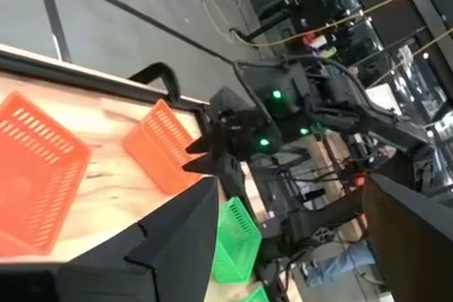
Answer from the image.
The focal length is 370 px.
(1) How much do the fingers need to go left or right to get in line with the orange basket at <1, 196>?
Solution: Left: 28.5 centimetres.
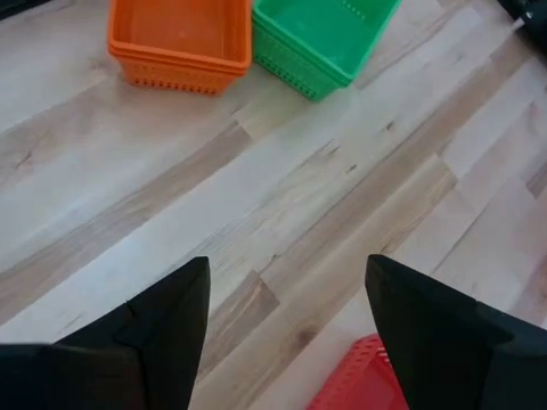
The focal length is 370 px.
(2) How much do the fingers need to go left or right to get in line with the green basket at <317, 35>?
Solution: Right: 6.1 centimetres.
